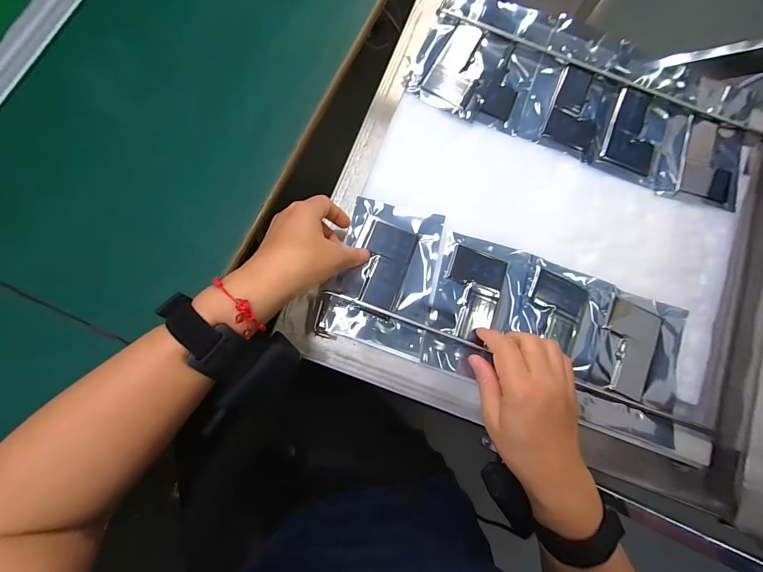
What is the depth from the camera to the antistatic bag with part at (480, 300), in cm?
35.6
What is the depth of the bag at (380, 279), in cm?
35.6
